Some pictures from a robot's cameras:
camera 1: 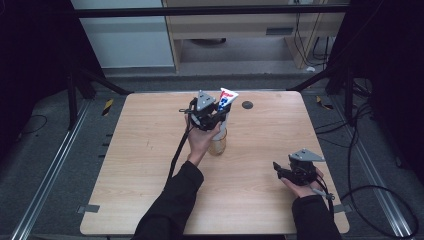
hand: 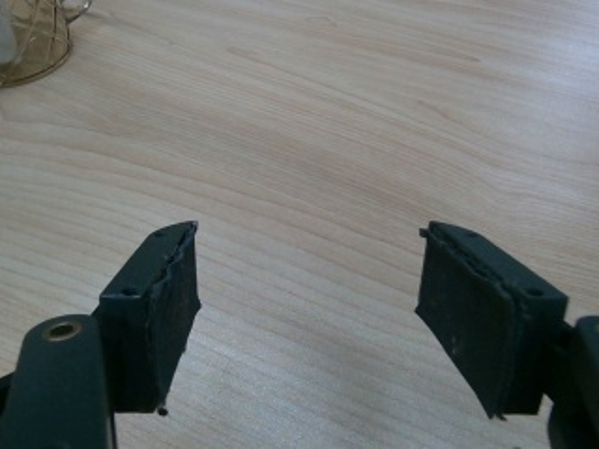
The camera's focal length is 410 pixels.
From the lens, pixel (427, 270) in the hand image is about 10 cm away.
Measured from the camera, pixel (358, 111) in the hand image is 22 cm away.
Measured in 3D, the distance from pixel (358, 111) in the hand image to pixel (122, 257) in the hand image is 14 cm.
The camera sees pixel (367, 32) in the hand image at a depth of 27 cm.
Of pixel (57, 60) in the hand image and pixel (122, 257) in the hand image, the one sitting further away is pixel (57, 60) in the hand image.
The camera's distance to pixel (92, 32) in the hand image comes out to 25 cm.
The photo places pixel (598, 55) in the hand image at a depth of 27 cm.
